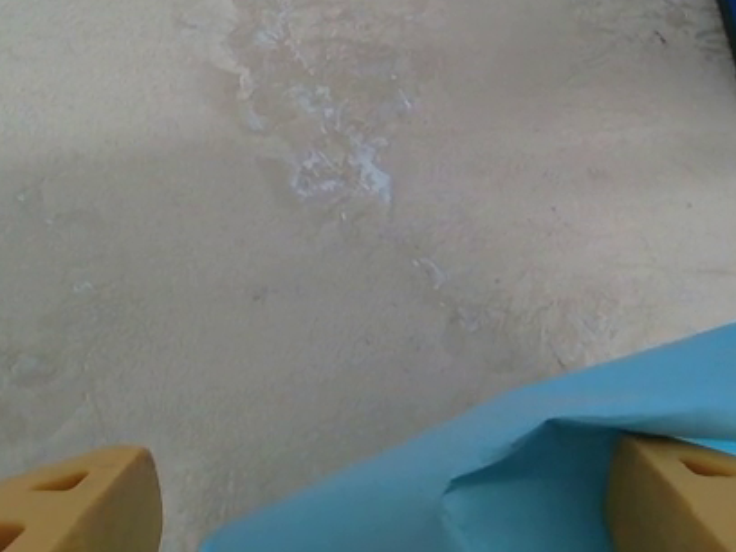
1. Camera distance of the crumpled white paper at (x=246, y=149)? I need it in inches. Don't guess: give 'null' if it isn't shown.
null
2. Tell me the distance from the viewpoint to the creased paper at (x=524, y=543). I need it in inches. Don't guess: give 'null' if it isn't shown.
Somewhere near 3.8 inches.
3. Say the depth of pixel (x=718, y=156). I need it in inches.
It's roughly 14.5 inches from the lens.
